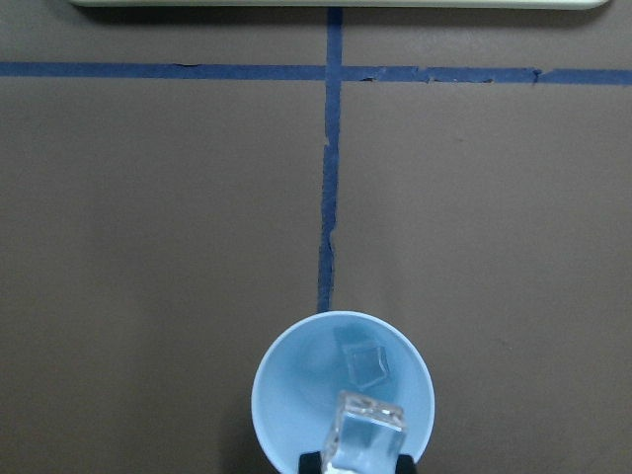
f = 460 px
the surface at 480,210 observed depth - 0.28 metres
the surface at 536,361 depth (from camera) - 0.27 metres
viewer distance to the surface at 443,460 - 0.27 metres
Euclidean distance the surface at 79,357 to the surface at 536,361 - 0.28 metres
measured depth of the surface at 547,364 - 0.27 metres
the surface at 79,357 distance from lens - 0.28 metres
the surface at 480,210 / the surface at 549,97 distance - 0.08 metres
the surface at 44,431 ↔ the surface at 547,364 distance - 0.31 metres
